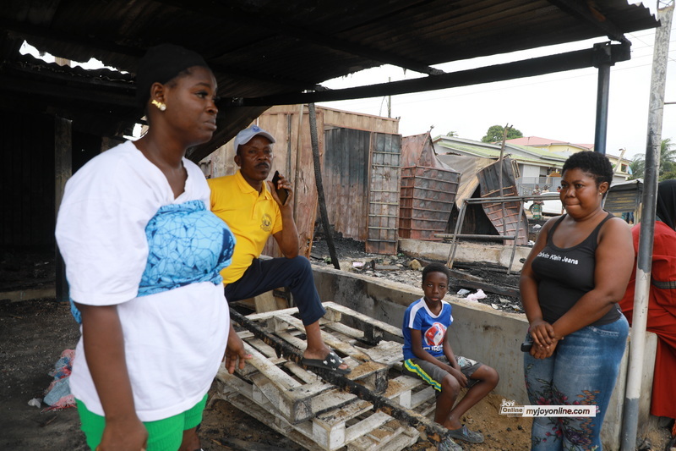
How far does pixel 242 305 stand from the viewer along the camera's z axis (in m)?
5.49

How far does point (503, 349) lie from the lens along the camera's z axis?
348 centimetres

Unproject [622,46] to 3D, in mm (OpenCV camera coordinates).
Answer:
(1511, -948, 2182)

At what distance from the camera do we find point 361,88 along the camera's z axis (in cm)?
352

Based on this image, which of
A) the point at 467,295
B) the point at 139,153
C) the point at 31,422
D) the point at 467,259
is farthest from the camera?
the point at 467,259

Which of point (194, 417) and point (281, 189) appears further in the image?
point (281, 189)

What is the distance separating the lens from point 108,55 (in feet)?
10.1

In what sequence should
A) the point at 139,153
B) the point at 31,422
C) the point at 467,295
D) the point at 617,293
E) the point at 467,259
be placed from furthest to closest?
the point at 467,259 → the point at 467,295 → the point at 31,422 → the point at 617,293 → the point at 139,153

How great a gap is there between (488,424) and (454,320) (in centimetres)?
93

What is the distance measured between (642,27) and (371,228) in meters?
9.10

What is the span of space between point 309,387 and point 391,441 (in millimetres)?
698

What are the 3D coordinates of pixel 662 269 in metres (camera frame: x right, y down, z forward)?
(2.27, 0.31, 2.87)

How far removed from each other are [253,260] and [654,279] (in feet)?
9.35

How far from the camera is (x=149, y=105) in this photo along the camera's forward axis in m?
1.25

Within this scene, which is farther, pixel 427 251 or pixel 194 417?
pixel 427 251

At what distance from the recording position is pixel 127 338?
112cm

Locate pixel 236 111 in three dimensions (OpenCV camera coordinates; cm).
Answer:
(-115, -128, 462)

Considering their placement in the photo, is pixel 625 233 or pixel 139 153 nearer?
pixel 139 153

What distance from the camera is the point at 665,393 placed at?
298cm

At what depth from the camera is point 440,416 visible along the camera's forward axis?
9.61ft

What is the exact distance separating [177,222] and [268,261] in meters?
1.76

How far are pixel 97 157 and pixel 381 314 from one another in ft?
12.5

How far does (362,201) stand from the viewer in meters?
11.3
